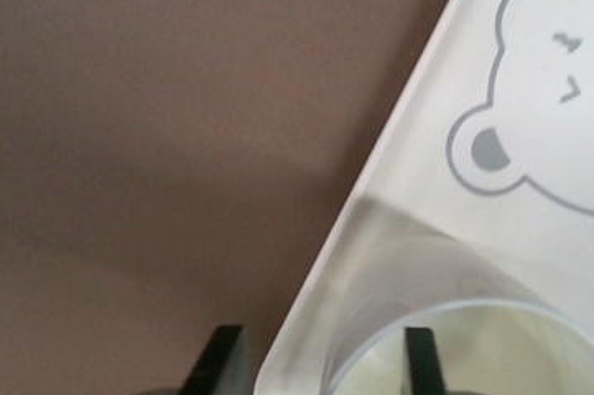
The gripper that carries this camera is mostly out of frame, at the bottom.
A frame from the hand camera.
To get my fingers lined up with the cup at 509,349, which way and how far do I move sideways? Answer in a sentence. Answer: The left/right gap between the gripper fingers and the cup at 509,349 measures 5.9 cm right.
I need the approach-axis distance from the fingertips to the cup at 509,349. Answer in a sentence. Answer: Ignoring sideways offset, the cup at 509,349 is ahead of the fingertips along the gripper's pointing direction by 4.7 cm.
